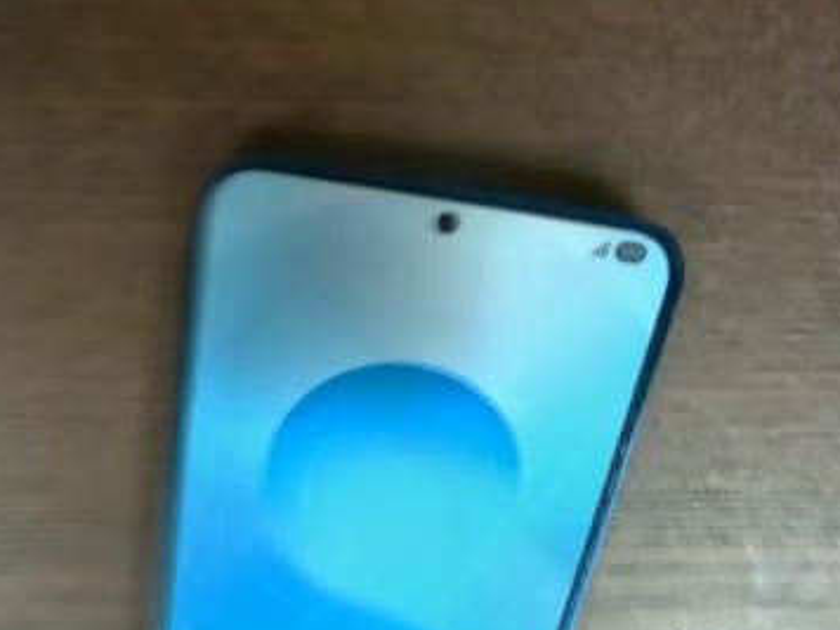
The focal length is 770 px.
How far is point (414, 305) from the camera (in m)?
0.12
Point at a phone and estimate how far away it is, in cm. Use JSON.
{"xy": [430, 322], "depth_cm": 12.4}
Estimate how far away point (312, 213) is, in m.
0.12
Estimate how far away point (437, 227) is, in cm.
11.9
